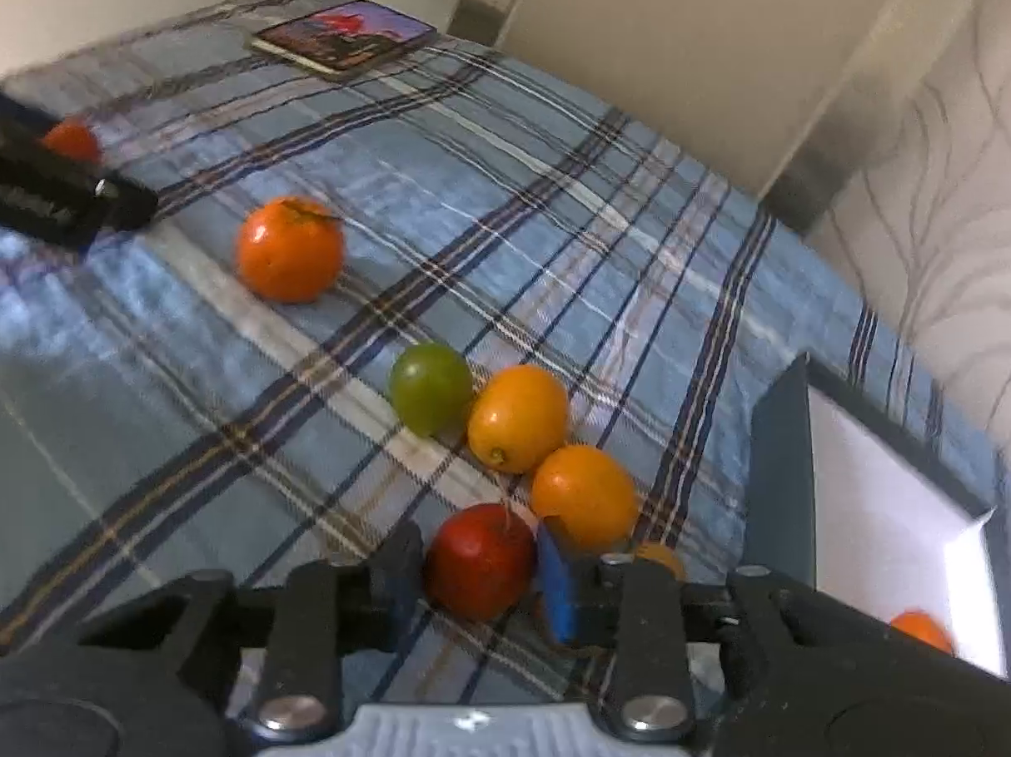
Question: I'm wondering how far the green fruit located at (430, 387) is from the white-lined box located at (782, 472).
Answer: Measured point to point, the white-lined box located at (782, 472) and the green fruit located at (430, 387) are 139 mm apart.

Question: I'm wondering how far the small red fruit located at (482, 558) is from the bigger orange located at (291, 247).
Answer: Measured point to point, the bigger orange located at (291, 247) and the small red fruit located at (482, 558) are 120 mm apart.

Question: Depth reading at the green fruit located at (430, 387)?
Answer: The z-distance from the camera to the green fruit located at (430, 387) is 195 mm.

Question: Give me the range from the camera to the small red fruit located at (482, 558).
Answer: In this image, the depth of the small red fruit located at (482, 558) is roughly 154 mm.

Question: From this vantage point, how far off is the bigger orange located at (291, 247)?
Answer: The camera is separated from the bigger orange located at (291, 247) by 200 mm.

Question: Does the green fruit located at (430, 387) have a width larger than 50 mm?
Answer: no

